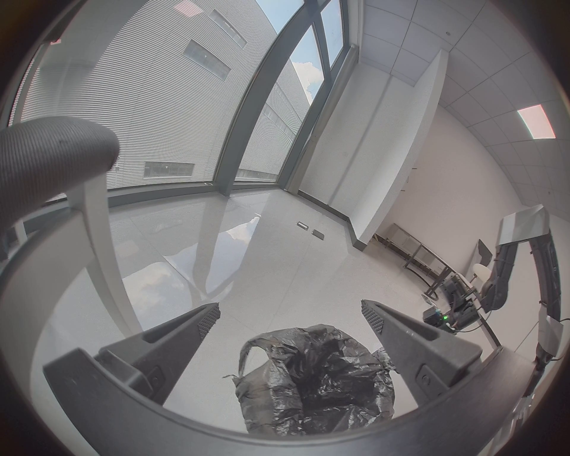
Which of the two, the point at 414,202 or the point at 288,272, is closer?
the point at 288,272

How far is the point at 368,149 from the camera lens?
7.346 ft

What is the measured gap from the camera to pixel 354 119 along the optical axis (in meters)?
2.16

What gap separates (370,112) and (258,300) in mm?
3146

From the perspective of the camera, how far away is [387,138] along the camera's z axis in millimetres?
2064

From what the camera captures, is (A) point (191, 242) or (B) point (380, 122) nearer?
(A) point (191, 242)

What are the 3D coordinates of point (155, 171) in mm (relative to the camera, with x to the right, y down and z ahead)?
(-759, -336, 699)

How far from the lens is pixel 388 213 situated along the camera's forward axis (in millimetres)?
2368

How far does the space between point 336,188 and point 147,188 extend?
2636 mm

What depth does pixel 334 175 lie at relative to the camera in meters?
2.56

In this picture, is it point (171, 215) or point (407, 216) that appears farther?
point (407, 216)

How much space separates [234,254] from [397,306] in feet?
3.79

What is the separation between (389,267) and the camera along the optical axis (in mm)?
1579

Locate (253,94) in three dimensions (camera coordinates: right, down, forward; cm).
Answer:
(-23.5, -102.3, 92.5)

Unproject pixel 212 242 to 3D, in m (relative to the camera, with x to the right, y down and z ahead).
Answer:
(-0.339, 0.067, 0.682)

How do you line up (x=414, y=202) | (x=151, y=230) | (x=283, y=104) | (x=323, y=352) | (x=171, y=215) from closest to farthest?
1. (x=323, y=352)
2. (x=151, y=230)
3. (x=171, y=215)
4. (x=283, y=104)
5. (x=414, y=202)

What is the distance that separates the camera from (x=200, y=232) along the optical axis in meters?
0.70

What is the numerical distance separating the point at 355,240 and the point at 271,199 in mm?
1056

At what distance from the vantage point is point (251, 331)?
0.41 meters

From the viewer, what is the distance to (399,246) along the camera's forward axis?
229.4cm

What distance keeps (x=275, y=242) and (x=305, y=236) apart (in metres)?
0.36

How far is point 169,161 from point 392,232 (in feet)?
10.04

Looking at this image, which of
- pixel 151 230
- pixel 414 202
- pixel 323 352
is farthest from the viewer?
pixel 414 202
